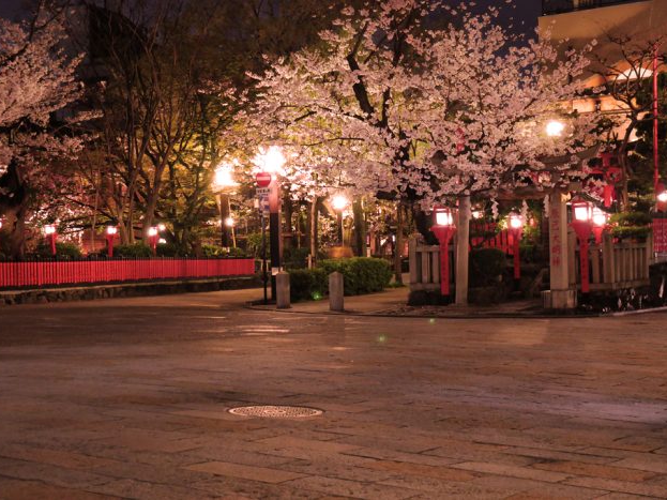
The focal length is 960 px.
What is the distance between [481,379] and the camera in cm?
1181

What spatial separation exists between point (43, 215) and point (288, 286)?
25757mm

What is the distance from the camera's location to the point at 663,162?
44.9 m

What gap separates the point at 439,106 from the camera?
32.6 metres

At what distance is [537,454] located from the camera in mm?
7341

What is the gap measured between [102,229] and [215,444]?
49.1m

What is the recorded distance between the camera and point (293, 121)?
32.0 meters

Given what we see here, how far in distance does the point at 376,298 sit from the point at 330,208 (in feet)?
89.1

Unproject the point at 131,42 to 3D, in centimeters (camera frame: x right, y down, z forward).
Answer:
(-907, -931, 4299)

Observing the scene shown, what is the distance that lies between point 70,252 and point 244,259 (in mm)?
9765

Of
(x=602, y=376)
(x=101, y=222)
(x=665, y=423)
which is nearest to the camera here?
(x=665, y=423)

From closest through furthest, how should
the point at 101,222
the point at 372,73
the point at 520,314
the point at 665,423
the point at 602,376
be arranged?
the point at 665,423 → the point at 602,376 → the point at 520,314 → the point at 372,73 → the point at 101,222

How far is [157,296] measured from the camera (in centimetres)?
3804

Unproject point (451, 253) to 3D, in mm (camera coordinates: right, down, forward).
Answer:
(3291, 90, 26872)

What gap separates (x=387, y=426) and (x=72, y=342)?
10026mm

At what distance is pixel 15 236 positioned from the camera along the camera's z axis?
3833cm

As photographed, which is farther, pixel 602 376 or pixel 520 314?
pixel 520 314

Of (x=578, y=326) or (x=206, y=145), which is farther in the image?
(x=206, y=145)

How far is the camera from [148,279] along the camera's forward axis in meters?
39.9

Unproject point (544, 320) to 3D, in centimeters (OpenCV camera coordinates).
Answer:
(486, 163, 2218)

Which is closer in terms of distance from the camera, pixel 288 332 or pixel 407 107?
pixel 288 332

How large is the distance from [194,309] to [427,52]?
1096 cm

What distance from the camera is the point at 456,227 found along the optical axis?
25872 mm
